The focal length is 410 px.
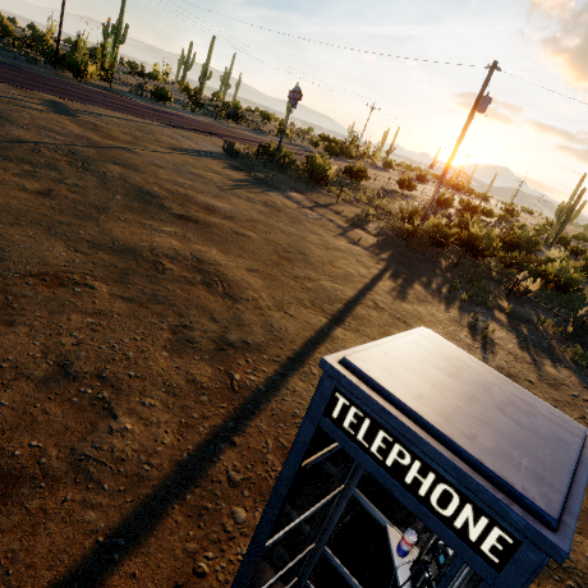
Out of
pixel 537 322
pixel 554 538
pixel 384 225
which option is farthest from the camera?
pixel 384 225

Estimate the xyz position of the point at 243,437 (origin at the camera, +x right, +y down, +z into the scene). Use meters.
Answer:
(-0.58, 1.69, 4.95)

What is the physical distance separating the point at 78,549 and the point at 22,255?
5.21 metres

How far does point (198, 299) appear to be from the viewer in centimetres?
754

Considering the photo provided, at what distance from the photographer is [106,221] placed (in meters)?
9.31

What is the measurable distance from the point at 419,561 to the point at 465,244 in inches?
823

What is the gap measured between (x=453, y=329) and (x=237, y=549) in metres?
8.42

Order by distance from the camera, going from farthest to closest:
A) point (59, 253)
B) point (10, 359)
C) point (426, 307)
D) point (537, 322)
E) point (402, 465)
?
1. point (537, 322)
2. point (426, 307)
3. point (59, 253)
4. point (10, 359)
5. point (402, 465)

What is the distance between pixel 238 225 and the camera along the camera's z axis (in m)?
12.2

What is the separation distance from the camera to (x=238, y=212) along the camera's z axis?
13.3 m

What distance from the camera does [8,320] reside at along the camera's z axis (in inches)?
218

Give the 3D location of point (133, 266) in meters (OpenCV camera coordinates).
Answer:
(-2.98, -0.53, 7.89)

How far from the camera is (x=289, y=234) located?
13237mm

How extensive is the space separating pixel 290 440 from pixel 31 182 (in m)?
8.95

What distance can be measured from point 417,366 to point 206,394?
13.3ft

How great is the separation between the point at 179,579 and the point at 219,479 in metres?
1.00

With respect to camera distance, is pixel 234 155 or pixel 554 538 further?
pixel 234 155

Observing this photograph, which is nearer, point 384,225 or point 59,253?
point 59,253

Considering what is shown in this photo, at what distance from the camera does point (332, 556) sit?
307cm

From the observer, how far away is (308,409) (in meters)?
1.86

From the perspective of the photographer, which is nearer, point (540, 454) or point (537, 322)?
point (540, 454)

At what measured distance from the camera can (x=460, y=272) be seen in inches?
639

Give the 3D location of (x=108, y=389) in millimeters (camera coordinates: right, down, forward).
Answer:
(-2165, 1109, 5000)
